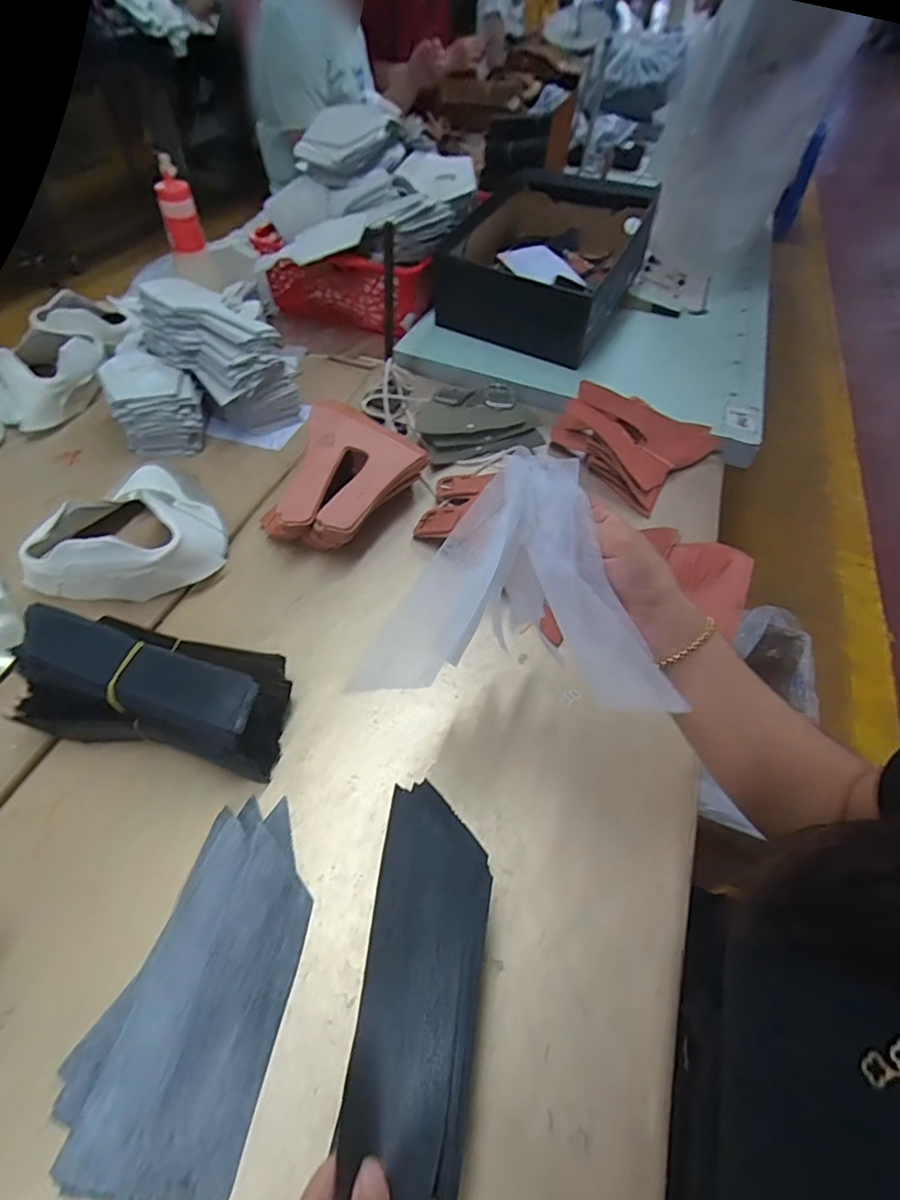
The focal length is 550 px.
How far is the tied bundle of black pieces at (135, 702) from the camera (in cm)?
45.1
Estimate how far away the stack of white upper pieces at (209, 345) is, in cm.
71.2
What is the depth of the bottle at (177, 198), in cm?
80.3
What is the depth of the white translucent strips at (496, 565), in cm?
35.4
